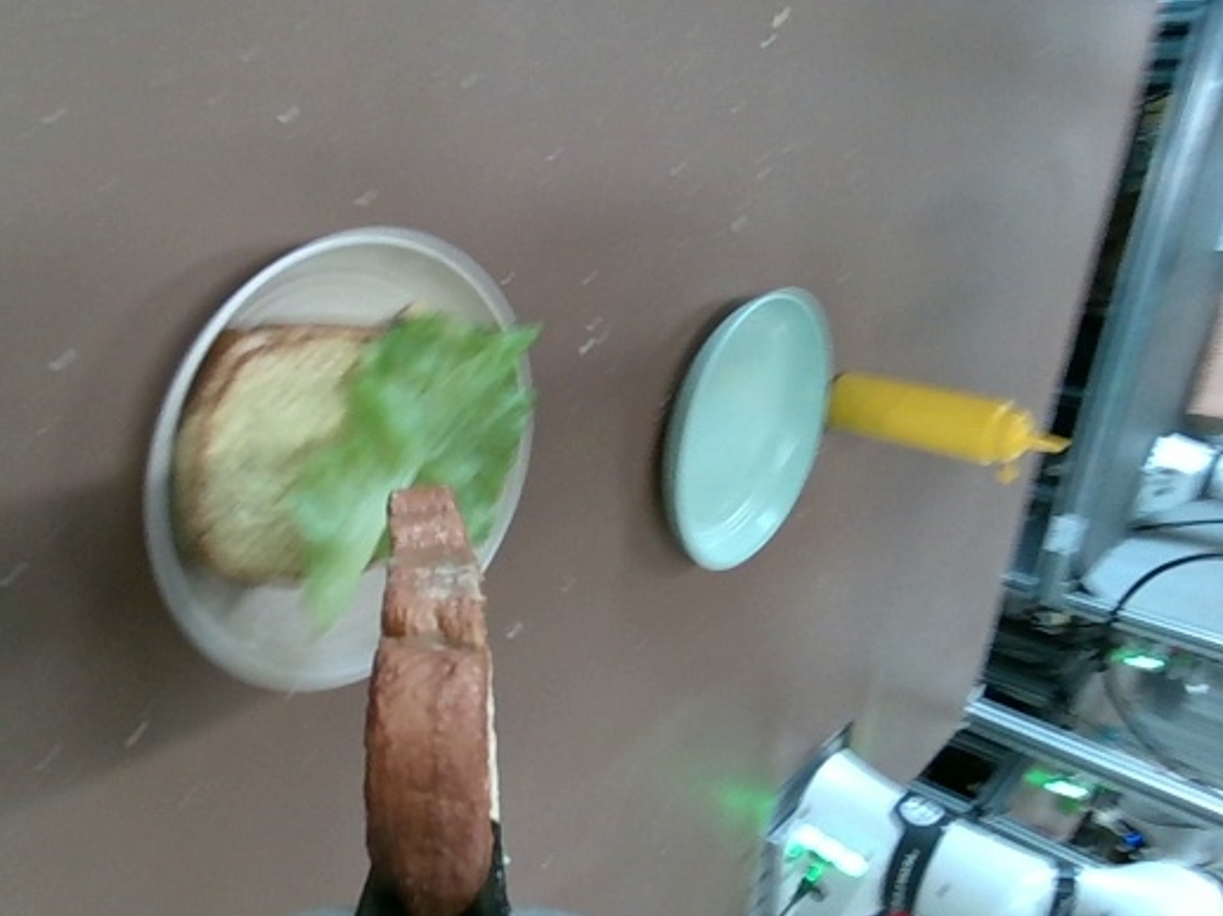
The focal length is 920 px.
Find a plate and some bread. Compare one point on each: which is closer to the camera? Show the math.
Plate: at (753, 405), depth: about 67.3 cm
Bread: at (268, 389), depth: about 35.0 cm
Comparison: 35.0 < 67.3
Answer: bread
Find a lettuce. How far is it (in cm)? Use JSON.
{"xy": [436, 401], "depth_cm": 39.2}
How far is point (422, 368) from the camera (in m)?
0.387
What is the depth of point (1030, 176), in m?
1.002
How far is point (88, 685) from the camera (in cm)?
35.5
